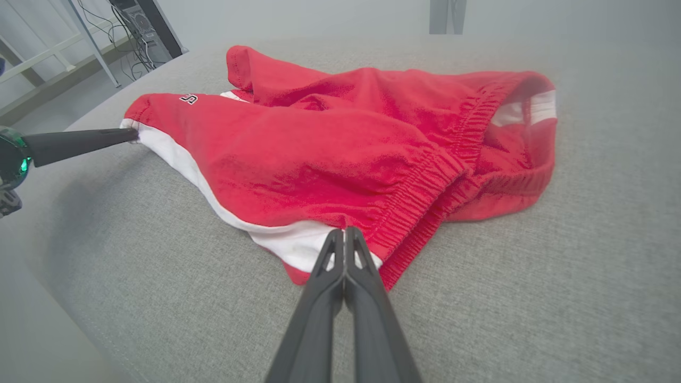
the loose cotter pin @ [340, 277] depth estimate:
No loose cotter pin in this image.
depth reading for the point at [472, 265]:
13 cm.
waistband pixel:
[426, 175]
